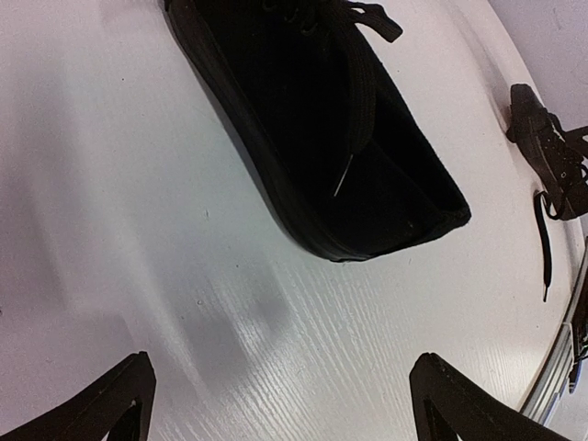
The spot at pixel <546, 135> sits 28.3 centimetres from the camera.
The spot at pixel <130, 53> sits 13.7 centimetres from the camera.
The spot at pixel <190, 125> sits 14.5 centimetres from the camera.
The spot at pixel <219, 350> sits 13.1 centimetres from the camera.
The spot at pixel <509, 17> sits 43.5 centimetres from the camera.
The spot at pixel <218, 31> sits 12.8 centimetres from the camera.
